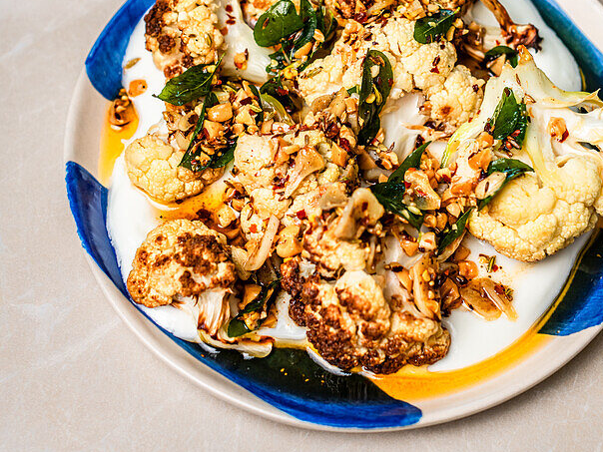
Q: Tell me the distance from the camera to the blue and white ceramic plate at pixel (465, 361). Measure in meters.
A: 0.557 m
Q: Nearer to camera: the spot at (19, 241), or the browned cauliflower floret at pixel (359, 323)?
A: the browned cauliflower floret at pixel (359, 323)
Q: Where along the depth axis is the roasted cauliflower floret at pixel (555, 160), counting from the camera? Measure in meters.
A: 0.574 m
Q: Depth reading at the spot at (510, 279)? Measure in meters.
A: 0.572 m
Q: Need depth of the spot at (147, 152) from the camera. Measure in meters.
A: 0.579 m
Q: Where along the depth axis is the spot at (565, 15), counting from the camera? Measure in meters.
A: 0.651 m
